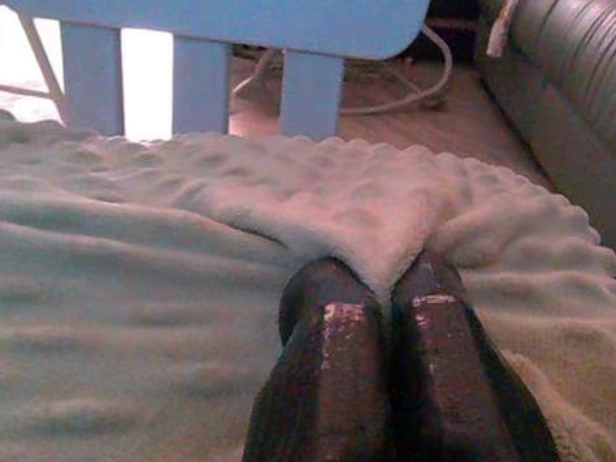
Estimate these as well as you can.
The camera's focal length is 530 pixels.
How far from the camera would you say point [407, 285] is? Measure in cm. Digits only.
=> 8.3
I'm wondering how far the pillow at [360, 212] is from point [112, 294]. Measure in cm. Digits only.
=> 5.4
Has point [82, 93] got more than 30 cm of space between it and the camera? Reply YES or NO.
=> YES.
